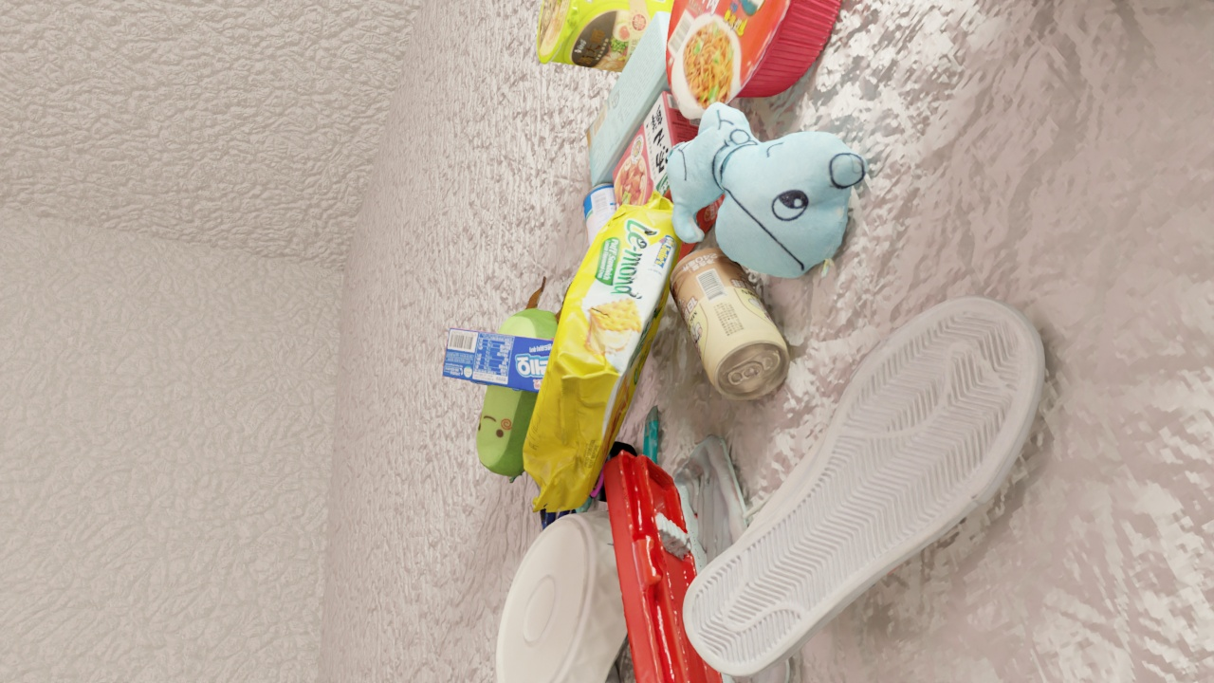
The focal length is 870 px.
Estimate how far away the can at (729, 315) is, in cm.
63.9
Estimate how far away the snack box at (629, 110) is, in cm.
84.3
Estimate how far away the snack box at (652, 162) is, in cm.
78.6
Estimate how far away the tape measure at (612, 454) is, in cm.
80.1
